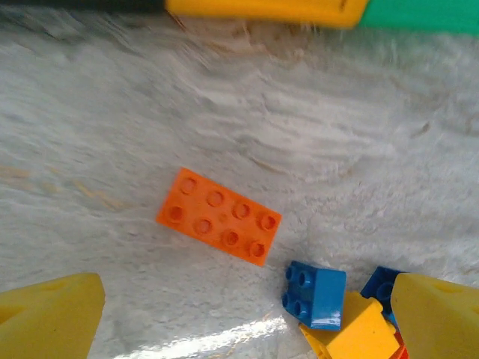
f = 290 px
**Question:** Judging by the camera view, is the orange-red lego at pixel x=200, y=209 within 3 cm of the gripper's fingertips, straight-line?
**Answer:** no

**Question:** Looking at this image, would you say the blue brick at pixel x=313, y=298 sits within 4 cm of the gripper's fingertips in a direct line?
**Answer:** no

